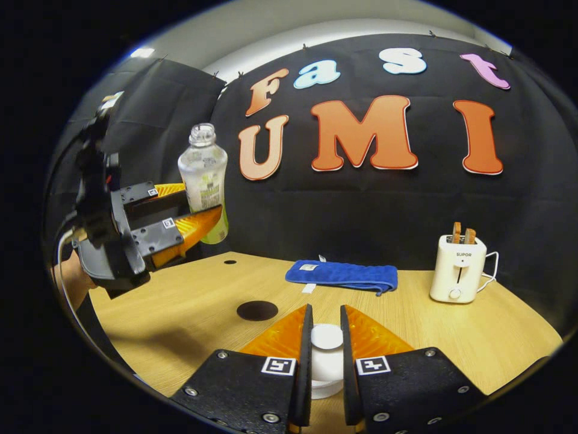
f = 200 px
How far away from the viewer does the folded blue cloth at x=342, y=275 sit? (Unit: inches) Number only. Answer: 19.8
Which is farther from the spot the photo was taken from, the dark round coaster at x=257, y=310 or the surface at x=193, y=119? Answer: surface at x=193, y=119
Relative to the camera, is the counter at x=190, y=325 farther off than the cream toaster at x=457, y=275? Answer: Yep.
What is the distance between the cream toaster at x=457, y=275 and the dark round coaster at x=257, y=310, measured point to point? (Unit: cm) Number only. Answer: 44.1
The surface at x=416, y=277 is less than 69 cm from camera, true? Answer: Yep.
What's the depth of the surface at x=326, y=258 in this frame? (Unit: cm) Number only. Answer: 66.3
